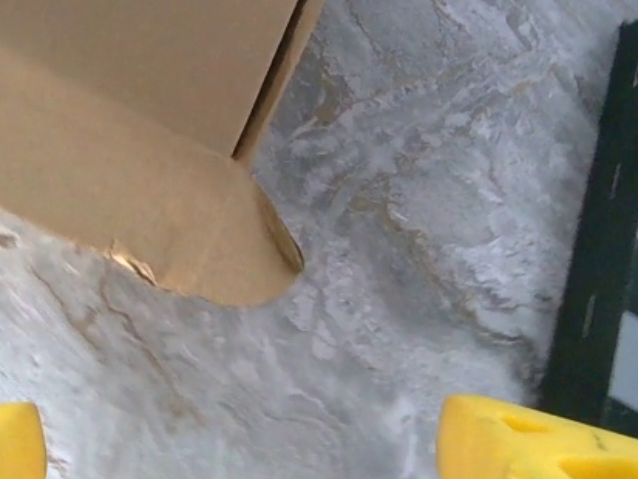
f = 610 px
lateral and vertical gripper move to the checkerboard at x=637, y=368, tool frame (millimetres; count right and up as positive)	(+176, -107)
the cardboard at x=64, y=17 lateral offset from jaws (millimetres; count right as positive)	-56
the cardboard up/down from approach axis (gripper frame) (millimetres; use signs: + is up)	+42
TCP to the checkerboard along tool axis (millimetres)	136
